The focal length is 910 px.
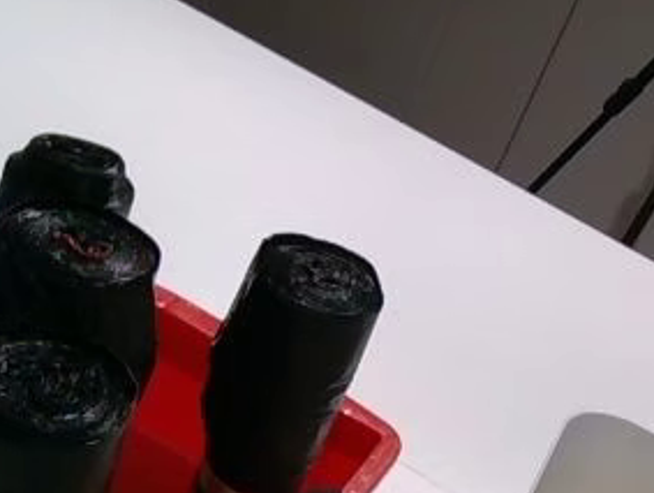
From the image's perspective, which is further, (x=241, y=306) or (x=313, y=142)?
(x=313, y=142)

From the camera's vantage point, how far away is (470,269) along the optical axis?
0.729m

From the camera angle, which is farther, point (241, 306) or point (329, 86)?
point (329, 86)

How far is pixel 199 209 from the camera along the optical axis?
68.8cm

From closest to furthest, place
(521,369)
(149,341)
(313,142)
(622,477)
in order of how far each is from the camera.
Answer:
(149,341)
(622,477)
(521,369)
(313,142)

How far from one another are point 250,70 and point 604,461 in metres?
0.612

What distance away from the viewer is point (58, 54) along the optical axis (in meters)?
0.807

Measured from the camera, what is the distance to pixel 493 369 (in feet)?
2.093

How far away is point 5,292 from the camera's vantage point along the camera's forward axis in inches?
10.56

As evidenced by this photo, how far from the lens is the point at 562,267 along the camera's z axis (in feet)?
2.575

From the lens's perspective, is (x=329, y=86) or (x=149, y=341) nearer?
(x=149, y=341)

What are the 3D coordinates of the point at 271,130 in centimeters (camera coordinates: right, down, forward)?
(-4.5, -10.0, 81.6)

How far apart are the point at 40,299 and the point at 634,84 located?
1.130 meters

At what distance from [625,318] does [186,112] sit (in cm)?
41.1

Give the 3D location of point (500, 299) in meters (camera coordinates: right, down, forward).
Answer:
(0.137, 0.042, 0.705)

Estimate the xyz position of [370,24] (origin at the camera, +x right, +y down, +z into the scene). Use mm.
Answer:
(111, -533, 2215)

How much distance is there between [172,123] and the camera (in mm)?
772

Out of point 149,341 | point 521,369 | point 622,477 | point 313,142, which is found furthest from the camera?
point 313,142

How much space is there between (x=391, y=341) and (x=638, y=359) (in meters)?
0.227

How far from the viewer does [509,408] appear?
1.973 ft

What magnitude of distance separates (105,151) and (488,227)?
51.3 centimetres

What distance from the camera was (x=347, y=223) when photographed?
72.7 centimetres

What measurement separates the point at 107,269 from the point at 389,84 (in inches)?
79.93
